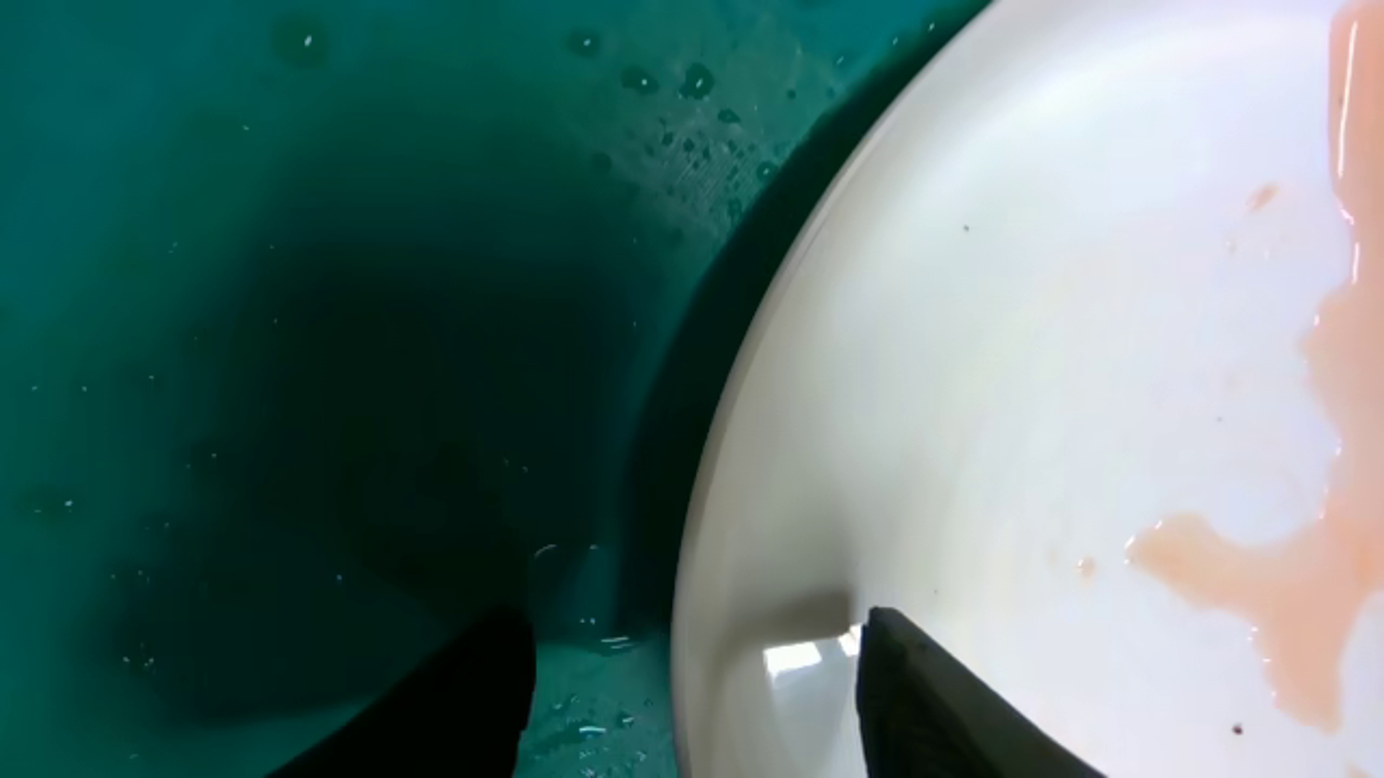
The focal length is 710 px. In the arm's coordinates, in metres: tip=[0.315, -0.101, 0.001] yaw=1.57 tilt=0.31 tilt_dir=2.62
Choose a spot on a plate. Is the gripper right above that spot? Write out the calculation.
Plate: pixel (1021, 385)
Going straight down, the gripper lands at: (686, 632)
Gap right in the picture ~ 0.048 m
Gap up in the picture ~ 0.034 m
Picture right, in the arm's axes = (cos(yaw), sin(yaw)) = (cos(1.57), sin(1.57)) = (0.001, 1.000)
Picture up, in the arm's axes = (-sin(yaw), cos(yaw)) = (-1.000, 0.001)
Move = gap right * picture right + gap up * picture up = 0.048 * (0.001, 1.000) + 0.034 * (-1.000, 0.001) = (-0.034, 0.048) m
Goal = tip + move = (0.315, -0.101) + (-0.034, 0.048) = (0.281, -0.053) m
Distance to move = sqrt((-0.034)**2 + 0.048**2) = 0.059 m
Lined up (within 0.02 m)? 0.059 >= 0.02, so no
